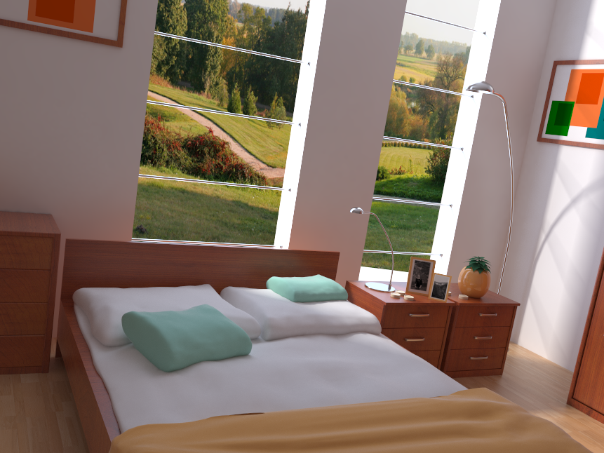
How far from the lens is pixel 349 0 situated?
338 centimetres

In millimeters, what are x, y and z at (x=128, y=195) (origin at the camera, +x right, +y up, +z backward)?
(-861, 152, -3067)

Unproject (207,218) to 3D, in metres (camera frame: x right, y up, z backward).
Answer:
(-0.83, 0.07, -5.50)

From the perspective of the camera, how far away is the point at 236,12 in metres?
5.21

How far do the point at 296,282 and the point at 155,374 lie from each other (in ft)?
3.43

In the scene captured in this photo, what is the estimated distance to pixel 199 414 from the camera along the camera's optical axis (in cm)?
189

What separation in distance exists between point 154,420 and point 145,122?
12.1 ft

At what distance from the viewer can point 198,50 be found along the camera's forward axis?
16.9 ft

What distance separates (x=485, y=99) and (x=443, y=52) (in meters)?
1.93

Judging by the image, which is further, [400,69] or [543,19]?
[400,69]

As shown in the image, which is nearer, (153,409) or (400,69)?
(153,409)

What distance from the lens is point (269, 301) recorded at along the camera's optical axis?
285 cm

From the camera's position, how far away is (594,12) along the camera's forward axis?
12.5ft

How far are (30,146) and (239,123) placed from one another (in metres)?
2.75

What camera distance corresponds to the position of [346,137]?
356 centimetres

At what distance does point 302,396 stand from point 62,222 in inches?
60.6

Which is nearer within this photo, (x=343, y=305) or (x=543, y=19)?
(x=343, y=305)

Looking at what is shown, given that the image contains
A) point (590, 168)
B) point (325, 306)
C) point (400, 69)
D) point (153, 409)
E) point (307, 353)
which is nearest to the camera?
point (153, 409)

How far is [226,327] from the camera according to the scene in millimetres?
2371

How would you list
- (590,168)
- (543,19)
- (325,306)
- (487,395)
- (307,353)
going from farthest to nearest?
(543,19) > (590,168) > (325,306) > (307,353) > (487,395)

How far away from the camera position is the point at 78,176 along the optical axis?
294 centimetres

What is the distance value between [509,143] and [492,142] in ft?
0.89

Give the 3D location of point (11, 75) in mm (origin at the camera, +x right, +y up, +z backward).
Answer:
(-1286, 669, -2717)
